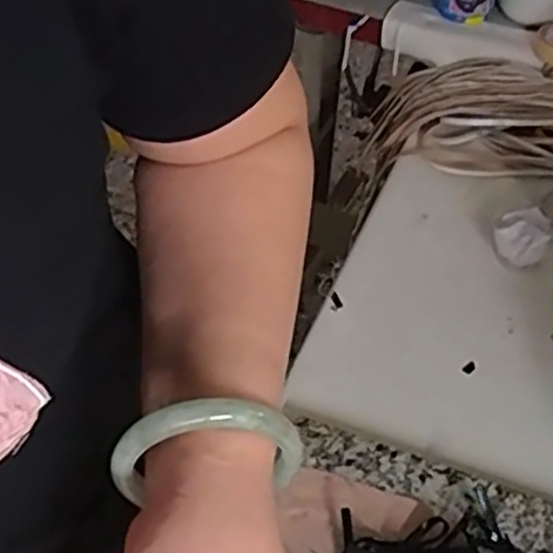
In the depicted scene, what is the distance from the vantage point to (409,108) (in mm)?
980

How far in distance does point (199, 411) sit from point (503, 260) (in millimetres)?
564

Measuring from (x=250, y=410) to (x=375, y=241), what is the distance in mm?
556

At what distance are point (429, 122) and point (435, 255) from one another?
0.673 feet

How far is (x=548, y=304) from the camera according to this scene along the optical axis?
2.417 feet

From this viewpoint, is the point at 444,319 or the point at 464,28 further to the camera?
the point at 464,28

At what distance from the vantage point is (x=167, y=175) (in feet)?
1.134

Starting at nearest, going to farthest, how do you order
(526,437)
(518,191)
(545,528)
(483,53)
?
(545,528) → (526,437) → (518,191) → (483,53)

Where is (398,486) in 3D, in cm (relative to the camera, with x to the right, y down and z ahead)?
(9.3, 16.0, 59.2)

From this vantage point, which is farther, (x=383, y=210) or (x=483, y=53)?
(x=483, y=53)

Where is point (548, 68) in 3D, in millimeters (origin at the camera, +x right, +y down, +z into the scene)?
(319, -243, 901)

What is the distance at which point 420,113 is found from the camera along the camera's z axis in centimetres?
93.7

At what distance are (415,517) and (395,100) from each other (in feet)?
2.096

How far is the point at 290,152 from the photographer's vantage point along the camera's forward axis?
1.209 feet

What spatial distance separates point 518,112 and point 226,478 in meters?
0.738

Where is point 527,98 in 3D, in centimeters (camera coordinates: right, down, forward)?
(29.2, -20.7, 89.4)

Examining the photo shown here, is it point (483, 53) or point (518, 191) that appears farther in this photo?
point (483, 53)

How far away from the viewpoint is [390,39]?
100.4cm

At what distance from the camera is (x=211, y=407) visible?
268 millimetres

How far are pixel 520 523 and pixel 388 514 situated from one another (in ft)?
0.319

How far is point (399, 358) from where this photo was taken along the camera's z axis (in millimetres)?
714

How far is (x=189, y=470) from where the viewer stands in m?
0.260

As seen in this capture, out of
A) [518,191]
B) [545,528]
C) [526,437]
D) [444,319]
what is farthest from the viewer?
[518,191]
